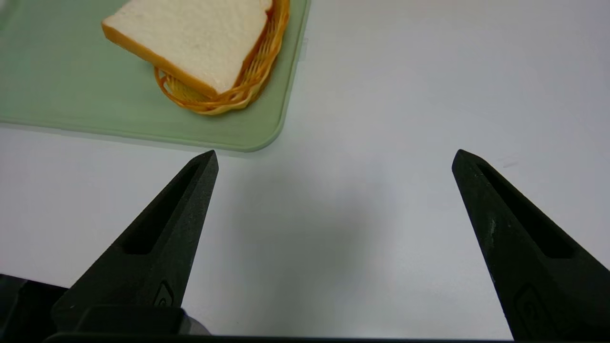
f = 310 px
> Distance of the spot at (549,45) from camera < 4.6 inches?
no
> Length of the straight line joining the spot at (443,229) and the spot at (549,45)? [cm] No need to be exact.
I get 21 centimeters.
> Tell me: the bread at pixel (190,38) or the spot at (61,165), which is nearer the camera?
The bread at pixel (190,38) is nearer the lens.
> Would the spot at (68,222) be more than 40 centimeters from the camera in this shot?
no
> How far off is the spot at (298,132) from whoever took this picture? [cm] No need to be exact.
Estimated at 29 centimeters.
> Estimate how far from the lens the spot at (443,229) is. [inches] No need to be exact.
Maybe 10 inches.
